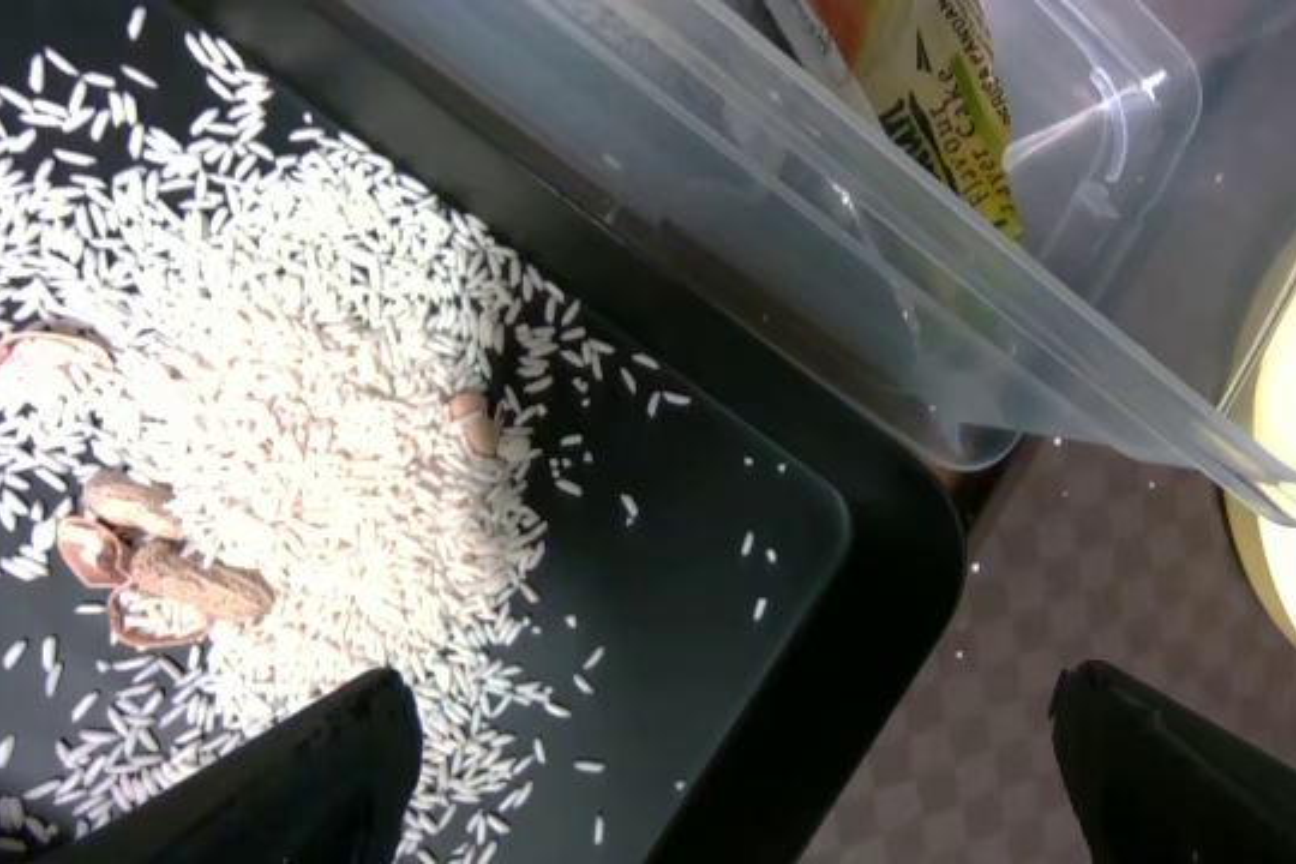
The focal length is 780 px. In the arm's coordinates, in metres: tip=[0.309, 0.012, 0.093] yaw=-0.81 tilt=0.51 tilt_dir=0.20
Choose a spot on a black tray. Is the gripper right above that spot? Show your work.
Black tray: pixel (738, 709)
Going straight down, the gripper lands at: (608, 556)
Error right in the image ≈ 0.034 m
Error up in the image ≈ -0.042 m
Image right, in the arm's axes = (cos(yaw), sin(yaw)) = (cos(-0.81), sin(-0.81)) = (0.689, -0.724)
Image up, in the arm's axes = (-sin(yaw), cos(yaw)) = (0.724, 0.689)
Move = error right × image right + error up × image up = 0.034 × (0.689, -0.724) + (-0.042) × (0.724, 0.689) = (-0.007, -0.054) m
Target = tip + move = (0.309, 0.012) + (-0.007, -0.054) = (0.302, -0.042) m
Length of the move = √((-0.007)² + (-0.054)²) = 0.054 m
Lined up (within 0.02 m)? 0.054 ≥ 0.02, so no
